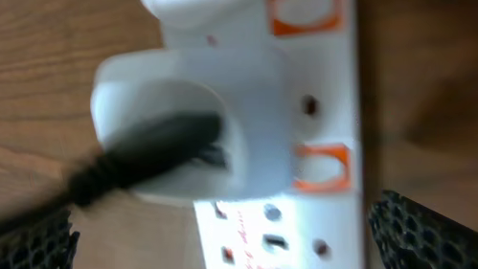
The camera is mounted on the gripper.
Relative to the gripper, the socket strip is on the right.
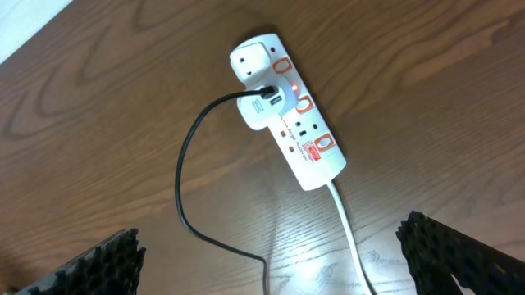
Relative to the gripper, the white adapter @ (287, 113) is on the right.
